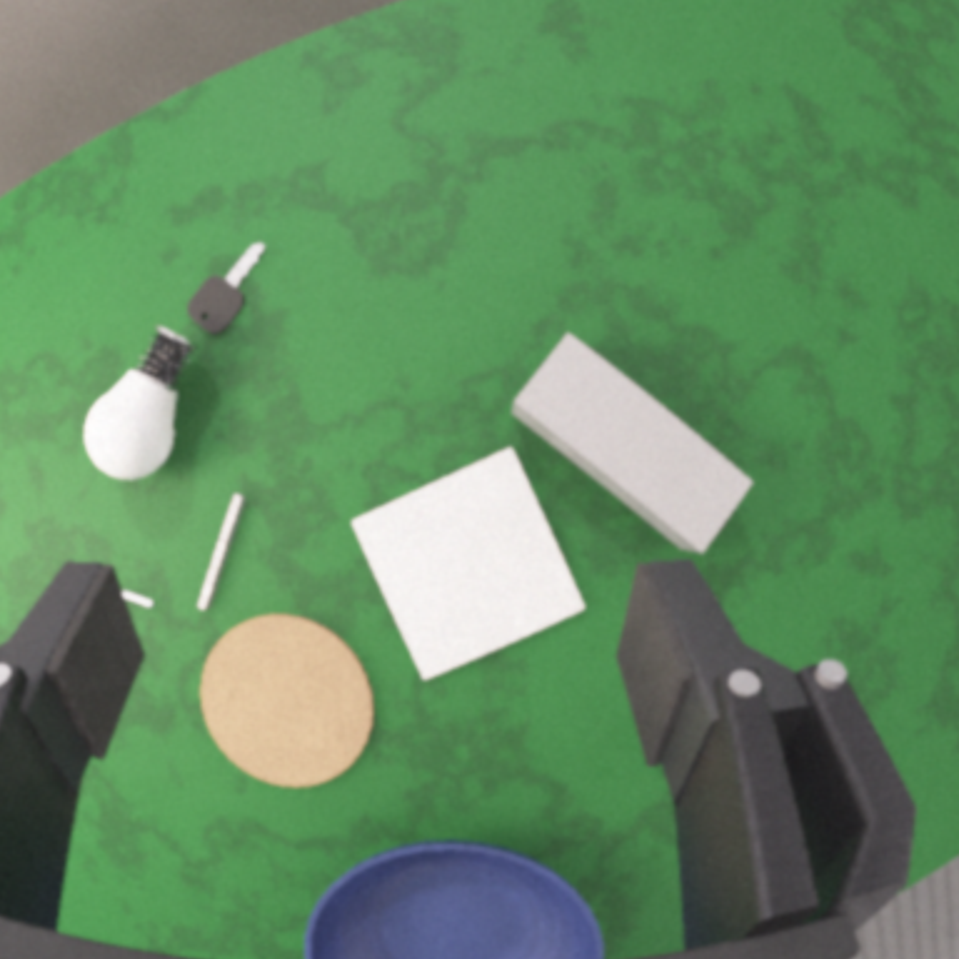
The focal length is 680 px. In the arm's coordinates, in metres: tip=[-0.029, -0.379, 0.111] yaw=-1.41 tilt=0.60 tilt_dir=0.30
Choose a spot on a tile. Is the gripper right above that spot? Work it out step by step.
Tile: pixel (468, 563)
Spot straight below the gripper: (446, 553)
Offset right in the picture ≈ 0.009 m
Offset up in the picture ≈ -0.005 m
Picture right, in the arm's axes = (cos(yaw), sin(yaw)) = (cos(-1.41), sin(-1.41)) = (0.160, -0.987)
Picture up, in the arm's axes = (-sin(yaw), cos(yaw)) = (0.987, 0.160)
Move = offset right × picture right + offset up × picture up = 0.009 × (0.160, -0.987) + (-0.005) × (0.987, 0.160) = (-0.003, -0.010) m
New position = tip + move = (-0.029, -0.379) + (-0.003, -0.010) = (-0.032, -0.389) m
Length of the move = √((-0.003)² + (-0.010)²) = 0.010 m
Lined up (within 0.02 m)? 0.010 < 0.02, so yes
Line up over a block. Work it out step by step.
Block: pixel (630, 445)
Spot straight below the gripper: (446, 553)
Offset right in the picture ≈ 0.081 m
Offset up in the picture ≈ 0.047 m
Picture right, in the arm's axes = (cos(yaw), sin(yaw)) = (cos(-1.41), sin(-1.41)) = (0.160, -0.987)
Picture up, in the arm's axes = (-sin(yaw), cos(yaw)) = (0.987, 0.160)
Move = offset right × picture right + offset up × picture up = 0.081 × (0.160, -0.987) + 0.047 × (0.987, 0.160) = (0.059, -0.072) m
New position = tip + move = (-0.029, -0.379) + (0.059, -0.072) = (0.030, -0.451) m
Length of the move = √(0.059² + (-0.072)²) = 0.093 m
Already lined up (within 0.02 m)? 0.093 ≥ 0.02, so no
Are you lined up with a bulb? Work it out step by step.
Bulb: pixel (138, 413)
Spot straight below the gripper: (446, 553)
Offset right in the picture ≈ -0.142 m
Offset up in the picture ≈ 0.067 m
Picture right, in the arm's axes = (cos(yaw), sin(yaw)) = (cos(-1.41), sin(-1.41)) = (0.160, -0.987)
Picture up, in the arm's axes = (-sin(yaw), cos(yaw)) = (0.987, 0.160)
Move = offset right × picture right + offset up × picture up = -0.142 × (0.160, -0.987) + 0.067 × (0.987, 0.160) = (0.043, 0.151) m
New position = tip + move = (-0.029, -0.379) + (0.043, 0.151) = (0.014, -0.228) m
Length of the move = √(0.043² + 0.151²) = 0.157 m
Lined up (within 0.02 m)? 0.157 ≥ 0.02, so no
